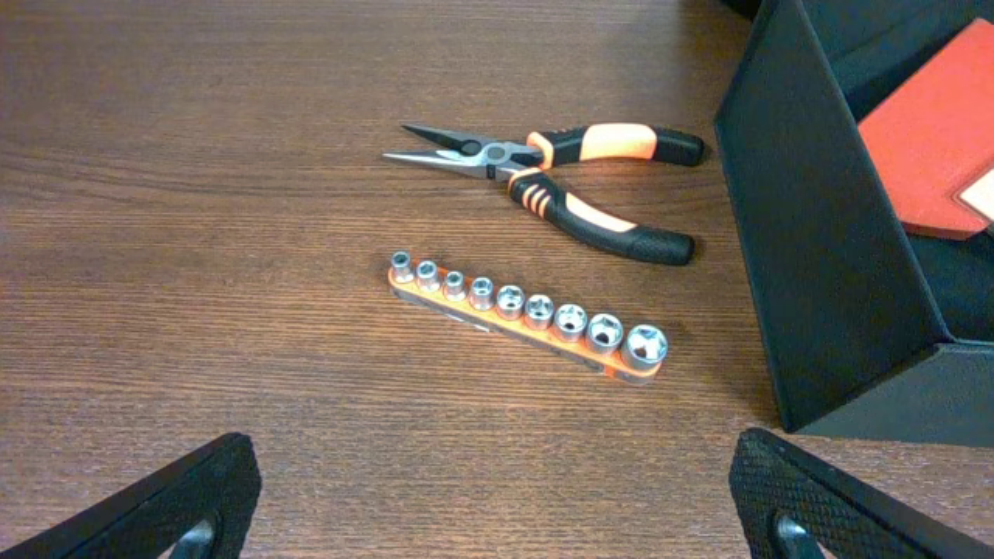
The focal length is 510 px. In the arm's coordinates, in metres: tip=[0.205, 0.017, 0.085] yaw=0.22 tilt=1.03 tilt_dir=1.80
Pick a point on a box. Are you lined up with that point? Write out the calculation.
Box: pixel (875, 295)
Spot straight below the gripper: (499, 528)
Error right in the image ≈ 0.107 m
Error up in the image ≈ 0.050 m
Image right, in the arm's axes = (cos(yaw), sin(yaw)) = (cos(0.22), sin(0.22)) = (0.976, 0.218)
Image up, in the arm's axes = (-sin(yaw), cos(yaw)) = (-0.218, 0.976)
Move = error right × image right + error up × image up = 0.107 × (0.976, 0.218) + 0.050 × (-0.218, 0.976) = (0.094, 0.072) m
New position = tip + move = (0.205, 0.017) + (0.094, 0.072) = (0.299, 0.089) m
Distance to move = √(0.094² + 0.072²) = 0.118 m
Lined up (within 0.02 m)? 0.118 ≥ 0.02, so no
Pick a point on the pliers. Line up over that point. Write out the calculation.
Pliers: pixel (477, 156)
Spot straight below the gripper: (499, 528)
Error right in the image ≈ -0.011 m
Error up in the image ≈ 0.174 m
Image right, in the arm's axes = (cos(yaw), sin(yaw)) = (cos(0.22), sin(0.22)) = (0.976, 0.218)
Image up, in the arm's axes = (-sin(yaw), cos(yaw)) = (-0.218, 0.976)
Move = error right × image right + error up × image up = -0.011 × (0.976, 0.218) + 0.174 × (-0.218, 0.976) = (-0.049, 0.167) m
New position = tip + move = (0.205, 0.017) + (-0.049, 0.167) = (0.156, 0.184) m
Distance to move = √((-0.049)² + 0.167²) = 0.174 m
Lined up before the move (within 0.02 m)? 0.174 ≥ 0.02, so no
